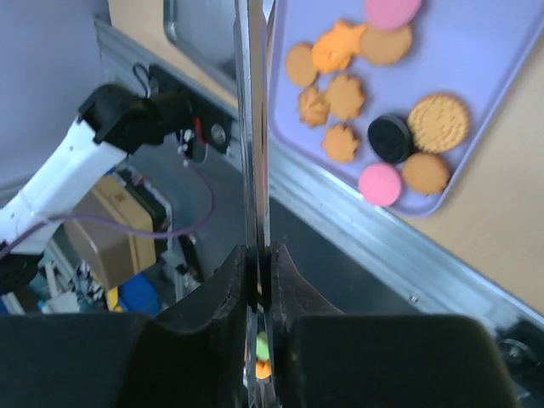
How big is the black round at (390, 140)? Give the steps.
True size ≈ 4.4 cm
Edge pixels: (379, 116), (401, 161)
Size in the image = √((401 - 379)² + (161 - 116)²) = 50 px
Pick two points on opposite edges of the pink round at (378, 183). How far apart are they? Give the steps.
True size ≈ 4.2 cm
Edge pixels: (360, 179), (400, 189)
Size in the image = √((400 - 360)² + (189 - 179)²) = 41 px
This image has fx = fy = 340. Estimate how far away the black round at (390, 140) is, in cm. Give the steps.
Distance = focal length × true size / size in the image = 340 × 4.4 / 50 = 29.9 cm
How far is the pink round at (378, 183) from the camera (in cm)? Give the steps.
Distance = focal length × true size / size in the image = 340 × 4.2 / 41 = 34.8 cm
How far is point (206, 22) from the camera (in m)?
0.425
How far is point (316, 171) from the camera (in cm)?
40.8
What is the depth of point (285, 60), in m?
0.362
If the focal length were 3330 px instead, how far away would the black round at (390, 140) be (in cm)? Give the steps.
Distance = focal length × true size / size in the image = 3330 × 4.4 / 50 = 293.0 cm
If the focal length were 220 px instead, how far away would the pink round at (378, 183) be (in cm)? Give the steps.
Distance = focal length × true size / size in the image = 220 × 4.2 / 41 = 22.5 cm
